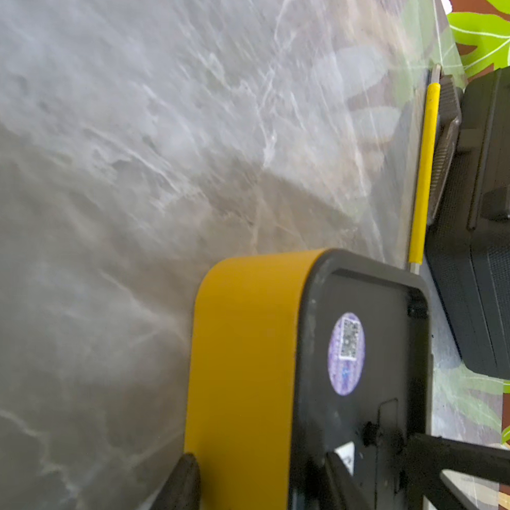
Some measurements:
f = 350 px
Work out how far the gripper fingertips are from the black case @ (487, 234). 23.1 cm
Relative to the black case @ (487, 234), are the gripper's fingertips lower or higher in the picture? lower
